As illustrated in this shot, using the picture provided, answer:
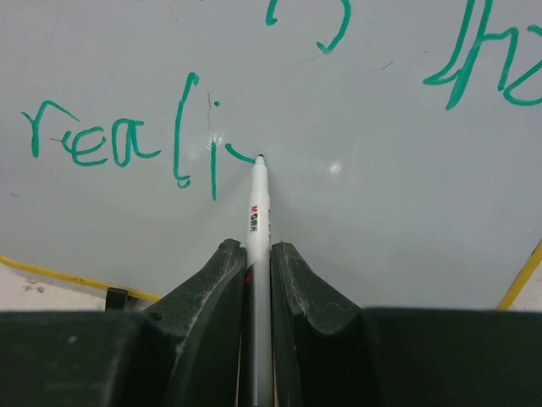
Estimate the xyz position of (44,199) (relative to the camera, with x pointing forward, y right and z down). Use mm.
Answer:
(228, -143, -2)

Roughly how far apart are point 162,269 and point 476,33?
216mm

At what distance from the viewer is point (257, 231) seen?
15.0cm

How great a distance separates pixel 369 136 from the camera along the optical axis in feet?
0.599

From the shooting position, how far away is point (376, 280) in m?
0.224

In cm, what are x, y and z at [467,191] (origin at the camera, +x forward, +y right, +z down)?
(19.0, 10.1, -0.6)

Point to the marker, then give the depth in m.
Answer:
(257,204), 0.163 m

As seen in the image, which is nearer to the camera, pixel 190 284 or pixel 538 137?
pixel 190 284

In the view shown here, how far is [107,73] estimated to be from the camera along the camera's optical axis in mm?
184

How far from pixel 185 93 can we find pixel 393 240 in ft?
0.452

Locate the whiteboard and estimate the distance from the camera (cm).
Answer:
[417,220], 20.1 cm

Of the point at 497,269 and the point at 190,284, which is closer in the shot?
the point at 190,284

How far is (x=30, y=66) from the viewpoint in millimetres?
188

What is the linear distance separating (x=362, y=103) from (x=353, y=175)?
38mm

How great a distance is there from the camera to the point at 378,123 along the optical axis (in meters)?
0.179

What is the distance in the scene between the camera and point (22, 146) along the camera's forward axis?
0.211 meters

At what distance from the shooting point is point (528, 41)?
155 millimetres

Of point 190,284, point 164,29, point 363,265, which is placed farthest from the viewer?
point 363,265

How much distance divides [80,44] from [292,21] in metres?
0.105
